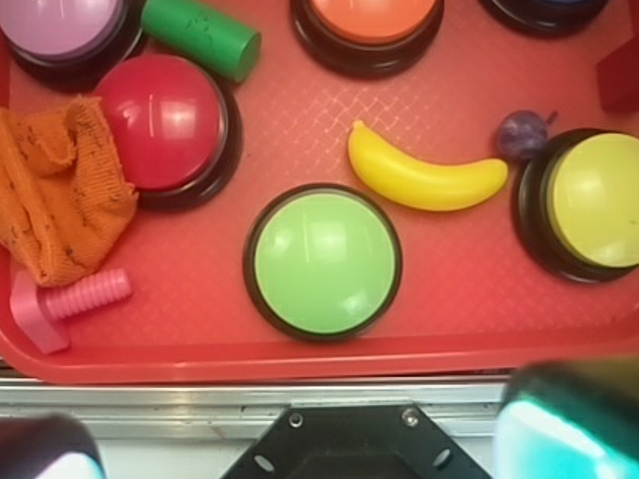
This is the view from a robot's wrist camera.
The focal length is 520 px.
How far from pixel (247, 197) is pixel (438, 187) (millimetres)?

Around 104 mm.

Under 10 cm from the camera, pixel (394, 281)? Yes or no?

No.

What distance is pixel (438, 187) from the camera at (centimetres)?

Around 27.5 cm.

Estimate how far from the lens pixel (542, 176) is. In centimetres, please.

Around 27.2 cm.

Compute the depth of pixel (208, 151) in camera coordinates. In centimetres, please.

Around 26.9 cm.

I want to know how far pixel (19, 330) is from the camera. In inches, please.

Around 11.0 in.

